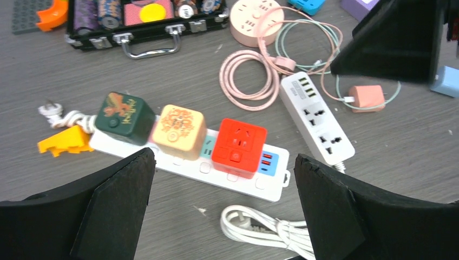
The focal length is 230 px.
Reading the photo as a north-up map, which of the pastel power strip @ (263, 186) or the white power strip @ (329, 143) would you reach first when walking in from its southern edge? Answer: the pastel power strip
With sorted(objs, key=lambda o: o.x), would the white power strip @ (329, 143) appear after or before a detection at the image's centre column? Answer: after
